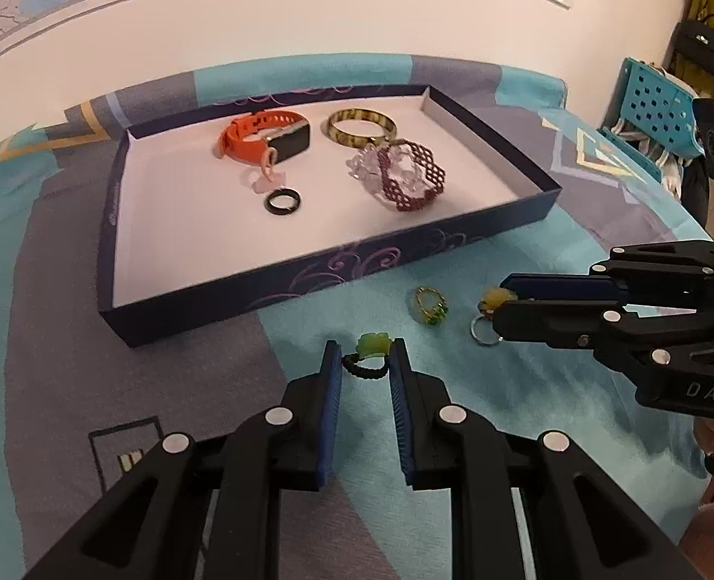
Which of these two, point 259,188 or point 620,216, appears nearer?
point 259,188

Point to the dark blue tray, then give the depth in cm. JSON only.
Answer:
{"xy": [305, 284], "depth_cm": 16.4}

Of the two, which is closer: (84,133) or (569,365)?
(569,365)

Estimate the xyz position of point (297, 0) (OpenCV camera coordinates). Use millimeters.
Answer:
(-63, -291, 250)

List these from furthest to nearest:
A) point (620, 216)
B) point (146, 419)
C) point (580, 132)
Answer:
point (580, 132)
point (620, 216)
point (146, 419)

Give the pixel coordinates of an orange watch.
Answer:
(263, 137)

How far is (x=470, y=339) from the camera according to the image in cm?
16.7

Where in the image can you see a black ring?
(282,201)

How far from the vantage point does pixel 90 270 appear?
0.162 m

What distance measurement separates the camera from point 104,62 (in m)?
0.204

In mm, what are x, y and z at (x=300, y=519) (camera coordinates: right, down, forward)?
(-22, 90, 110)

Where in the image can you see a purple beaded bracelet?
(410, 176)

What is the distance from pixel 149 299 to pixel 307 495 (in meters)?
0.102

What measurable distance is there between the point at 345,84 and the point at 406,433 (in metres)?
0.365

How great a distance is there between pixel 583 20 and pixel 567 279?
0.643 meters

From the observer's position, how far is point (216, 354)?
148 millimetres

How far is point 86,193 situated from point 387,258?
238 millimetres

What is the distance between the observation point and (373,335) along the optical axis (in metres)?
0.131

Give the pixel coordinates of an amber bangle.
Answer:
(360,126)

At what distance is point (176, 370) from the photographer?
0.139 meters

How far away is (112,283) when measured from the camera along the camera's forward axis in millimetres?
136

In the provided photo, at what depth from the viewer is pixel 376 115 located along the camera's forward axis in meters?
0.285

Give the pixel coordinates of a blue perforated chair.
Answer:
(648, 107)
